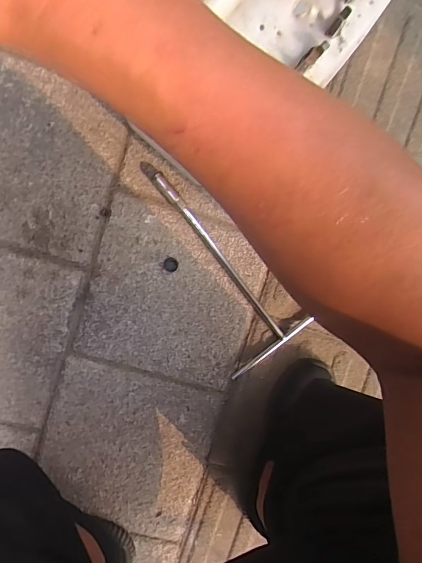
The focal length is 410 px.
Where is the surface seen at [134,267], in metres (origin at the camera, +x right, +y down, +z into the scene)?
(-0.111, -0.021, 0.596)

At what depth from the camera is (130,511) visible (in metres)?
0.637

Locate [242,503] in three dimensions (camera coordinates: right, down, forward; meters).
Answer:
(0.050, 0.346, 0.641)

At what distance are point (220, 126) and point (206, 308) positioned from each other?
470 mm

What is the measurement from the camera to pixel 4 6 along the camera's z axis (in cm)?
13.8

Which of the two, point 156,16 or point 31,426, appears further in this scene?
point 31,426

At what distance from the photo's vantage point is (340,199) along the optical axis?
0.163 metres

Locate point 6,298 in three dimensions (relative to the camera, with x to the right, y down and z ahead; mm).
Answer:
(-289, 25, 581)

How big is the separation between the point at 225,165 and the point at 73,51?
67 mm

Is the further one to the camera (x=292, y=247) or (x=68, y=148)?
(x=68, y=148)

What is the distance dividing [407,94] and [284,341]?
40.5 centimetres

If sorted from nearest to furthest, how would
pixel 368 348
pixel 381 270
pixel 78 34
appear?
1. pixel 78 34
2. pixel 381 270
3. pixel 368 348

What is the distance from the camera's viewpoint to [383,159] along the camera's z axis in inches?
6.57

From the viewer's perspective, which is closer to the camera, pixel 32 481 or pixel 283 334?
pixel 32 481

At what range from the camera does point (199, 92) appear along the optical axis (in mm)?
149

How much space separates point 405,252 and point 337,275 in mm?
28

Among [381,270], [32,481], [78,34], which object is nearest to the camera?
[78,34]

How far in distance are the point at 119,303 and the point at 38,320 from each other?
11.7 centimetres

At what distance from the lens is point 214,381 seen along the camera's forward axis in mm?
629

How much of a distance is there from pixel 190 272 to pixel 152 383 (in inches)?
6.99

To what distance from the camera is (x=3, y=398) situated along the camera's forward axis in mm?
595

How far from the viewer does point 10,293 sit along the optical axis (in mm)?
580

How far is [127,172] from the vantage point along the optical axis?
1.892 feet
